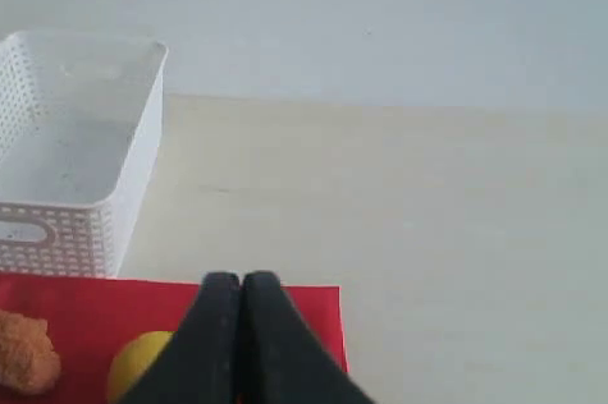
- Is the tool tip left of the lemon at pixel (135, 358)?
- no
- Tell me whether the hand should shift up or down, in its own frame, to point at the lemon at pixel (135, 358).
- Down.
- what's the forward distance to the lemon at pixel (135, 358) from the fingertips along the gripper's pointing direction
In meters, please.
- Approx. 0.184 m.
